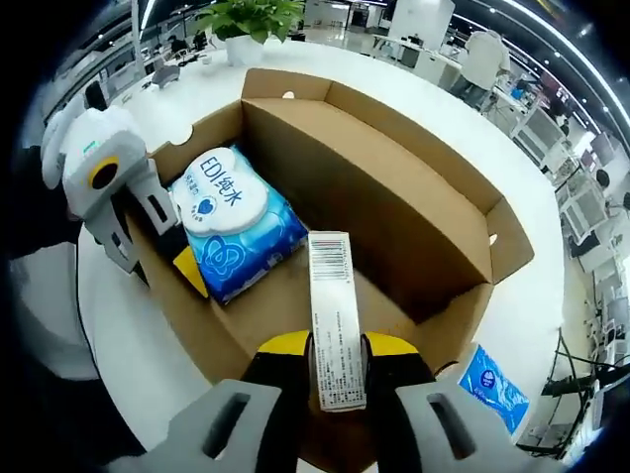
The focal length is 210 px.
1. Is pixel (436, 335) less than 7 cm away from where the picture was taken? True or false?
False
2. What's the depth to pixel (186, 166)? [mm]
It's roughly 186 mm from the lens.
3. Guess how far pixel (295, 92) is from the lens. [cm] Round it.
Approximately 23 cm.
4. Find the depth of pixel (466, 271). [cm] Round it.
Roughly 11 cm.
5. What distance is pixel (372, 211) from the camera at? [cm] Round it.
I'd say 16 cm.
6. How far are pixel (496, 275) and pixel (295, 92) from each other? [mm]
approx 300 mm
